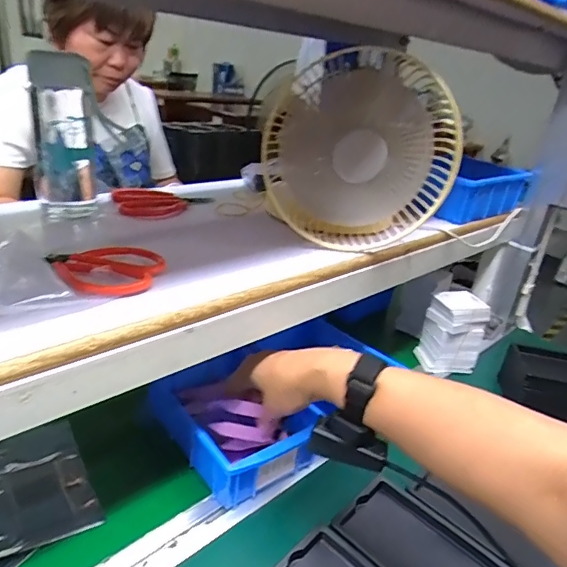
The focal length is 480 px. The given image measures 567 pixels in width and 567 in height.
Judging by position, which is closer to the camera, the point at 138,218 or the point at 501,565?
the point at 501,565

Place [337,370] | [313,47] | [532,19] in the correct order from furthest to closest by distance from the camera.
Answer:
[313,47], [532,19], [337,370]

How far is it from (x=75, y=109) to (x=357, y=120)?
0.948ft

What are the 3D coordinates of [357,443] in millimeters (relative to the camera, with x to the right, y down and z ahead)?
(66, 142, 426)

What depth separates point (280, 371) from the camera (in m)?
0.450

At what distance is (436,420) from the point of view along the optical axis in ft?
1.261

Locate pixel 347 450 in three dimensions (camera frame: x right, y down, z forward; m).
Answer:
(0.056, 0.148, 0.424)

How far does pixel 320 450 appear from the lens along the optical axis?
0.433m

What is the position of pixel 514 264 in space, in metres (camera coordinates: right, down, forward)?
(0.403, -0.033, 0.838)

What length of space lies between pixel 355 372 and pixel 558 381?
1.282ft

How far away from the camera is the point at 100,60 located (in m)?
0.870

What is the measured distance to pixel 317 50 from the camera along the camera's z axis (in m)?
0.893

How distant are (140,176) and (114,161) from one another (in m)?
0.070

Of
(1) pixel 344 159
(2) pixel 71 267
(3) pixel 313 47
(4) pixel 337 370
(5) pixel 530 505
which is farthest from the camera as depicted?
(3) pixel 313 47

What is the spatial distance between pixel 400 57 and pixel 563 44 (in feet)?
0.969

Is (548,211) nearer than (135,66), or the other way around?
(548,211)

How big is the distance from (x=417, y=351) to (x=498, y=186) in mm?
280

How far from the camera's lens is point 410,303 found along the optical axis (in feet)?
2.735

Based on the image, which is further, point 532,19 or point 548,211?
point 548,211

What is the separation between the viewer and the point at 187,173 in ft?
4.075

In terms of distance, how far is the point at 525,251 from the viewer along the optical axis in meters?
0.806

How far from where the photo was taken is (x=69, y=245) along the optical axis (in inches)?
18.95

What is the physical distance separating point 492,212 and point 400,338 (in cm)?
26.5
